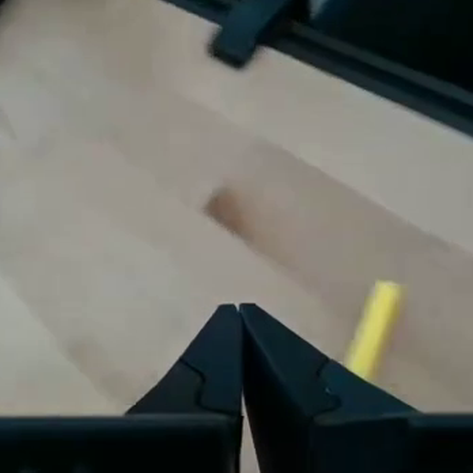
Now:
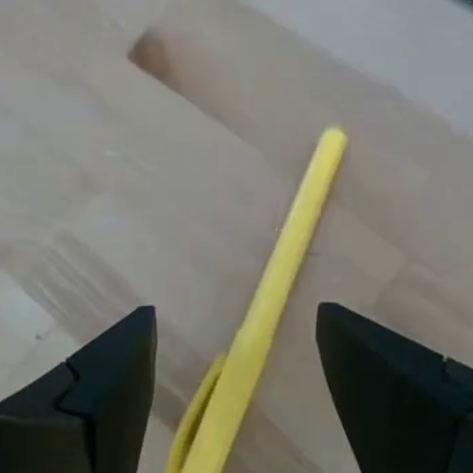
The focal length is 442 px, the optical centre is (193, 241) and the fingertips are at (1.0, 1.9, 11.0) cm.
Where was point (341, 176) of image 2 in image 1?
[397, 326]
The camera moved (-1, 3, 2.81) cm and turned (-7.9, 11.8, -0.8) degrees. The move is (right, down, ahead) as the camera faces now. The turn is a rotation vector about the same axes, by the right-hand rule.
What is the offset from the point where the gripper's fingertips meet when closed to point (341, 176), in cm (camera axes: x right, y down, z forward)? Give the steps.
In image 1: (397, 326)
Lens distortion: small
Without the rotation = (397, 326) rotated by (7.9, -11.8, 0.8) degrees = (292, 262)
Disparity in y = 262 − 176 = 86 px
Pixels from centre = 262 − 241 = 21 px
Depth = (focal length × move down − pixels from centre × move ahead) ÷ disparity = (442 × 3 − 21 × 2.81) ÷ 86 = (1326 − 59.01) ÷ 86 = 1266.99 ÷ 86 = 14.7 cm
Right of the camera = (x − centre x) × depth ÷ focal length = (341 − 193) × 14.7 ÷ 442 = 4.9 cm
Down from the camera = (y − centre y) × depth ÷ focal length = (176 − 241) × 14.7 ÷ 442 = -2.2 cm
From the fingertips = (right, down, depth) − fingertips = (4.9, -2.2, 14.7) − (1.0, 1.9, 11.0) = (3.9, -4.1, 3.7) cm
Between the fingers? no
